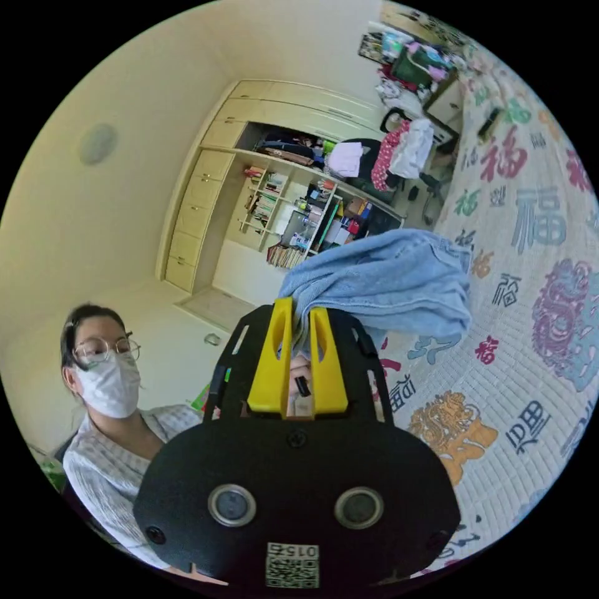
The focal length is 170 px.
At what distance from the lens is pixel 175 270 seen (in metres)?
2.308

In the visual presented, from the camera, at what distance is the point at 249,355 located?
78mm

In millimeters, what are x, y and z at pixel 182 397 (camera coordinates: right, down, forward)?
(-895, 725, 1085)

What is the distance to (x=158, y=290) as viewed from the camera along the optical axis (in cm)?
206.8

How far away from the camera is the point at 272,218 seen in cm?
240.5

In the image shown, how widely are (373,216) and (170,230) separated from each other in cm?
278.2

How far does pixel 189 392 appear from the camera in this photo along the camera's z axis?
114.9 centimetres

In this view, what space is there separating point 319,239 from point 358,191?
2.468 feet

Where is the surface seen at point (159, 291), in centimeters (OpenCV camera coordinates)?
(-197.6, -18.1, 206.1)

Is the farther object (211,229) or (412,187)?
(211,229)

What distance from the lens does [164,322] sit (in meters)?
1.657

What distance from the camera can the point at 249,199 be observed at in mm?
2358

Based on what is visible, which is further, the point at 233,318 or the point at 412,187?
the point at 233,318

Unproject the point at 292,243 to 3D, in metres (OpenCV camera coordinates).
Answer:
(-0.064, -0.842, 2.350)

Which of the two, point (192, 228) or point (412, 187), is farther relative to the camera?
point (192, 228)

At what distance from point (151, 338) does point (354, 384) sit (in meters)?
2.016

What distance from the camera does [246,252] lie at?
2644 mm

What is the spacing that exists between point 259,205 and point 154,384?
100.85 inches

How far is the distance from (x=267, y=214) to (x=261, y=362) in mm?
2718

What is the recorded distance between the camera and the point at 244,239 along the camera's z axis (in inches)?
102.39

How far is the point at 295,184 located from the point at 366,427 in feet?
9.407
